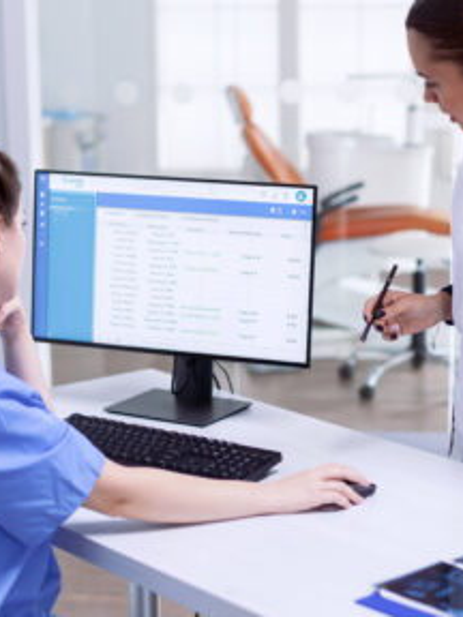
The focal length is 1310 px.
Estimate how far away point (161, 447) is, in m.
2.014
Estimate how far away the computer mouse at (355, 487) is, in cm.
186.7
